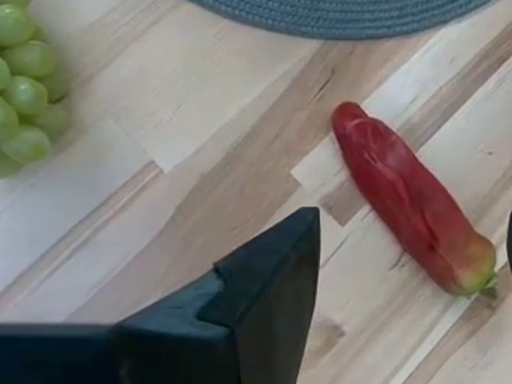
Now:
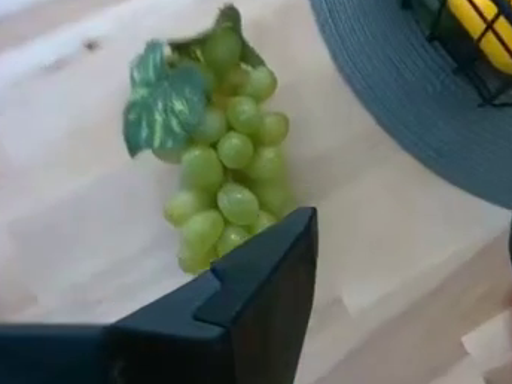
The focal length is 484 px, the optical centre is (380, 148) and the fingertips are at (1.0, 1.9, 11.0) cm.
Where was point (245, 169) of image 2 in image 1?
out of view
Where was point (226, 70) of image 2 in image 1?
out of view
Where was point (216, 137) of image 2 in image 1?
out of view
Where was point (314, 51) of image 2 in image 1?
out of view
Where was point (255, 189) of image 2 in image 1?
[1, 52]
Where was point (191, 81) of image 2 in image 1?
out of view
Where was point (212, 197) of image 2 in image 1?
out of view
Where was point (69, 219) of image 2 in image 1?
out of view
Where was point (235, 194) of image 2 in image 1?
out of view
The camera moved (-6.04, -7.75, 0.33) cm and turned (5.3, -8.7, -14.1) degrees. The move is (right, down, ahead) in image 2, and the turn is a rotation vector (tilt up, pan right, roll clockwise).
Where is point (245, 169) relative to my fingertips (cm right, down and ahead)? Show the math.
Same point in image 1: out of view, so can't triangulate
Estimated depth ≈ 23.5 cm
Right of the camera = (x − centre x) × depth / focal length = (245 − 380) × 23.5 / 484 = -6.6 cm
Down from the camera = (y − centre y) × depth / focal length = (169 − 148) × 23.5 / 484 = 1.0 cm
From the fingertips = (right, down, depth) − fingertips = (-6.6, 1.0, 23.5) − (1.0, 1.9, 11.0) = (-7.6, -0.9, 12.5) cm
Would closing now pinch that exact spot? no
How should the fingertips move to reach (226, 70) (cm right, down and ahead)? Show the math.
Same point in image 1: out of view, so can't triangulate
Estimated depth ≈ 23.5 cm
Right of the camera = (x − centre x) × depth / focal length = (226 − 380) × 23.5 / 484 = -7.5 cm
Down from the camera = (y − centre y) × depth / focal length = (70 − 148) × 23.5 / 484 = -3.8 cm
From the fingertips = (right, down, depth) − fingertips = (-7.5, -3.8, 23.5) − (1.0, 1.9, 11.0) = (-8.5, -5.7, 12.5) cm
Would closing now pinch that exact spot? no
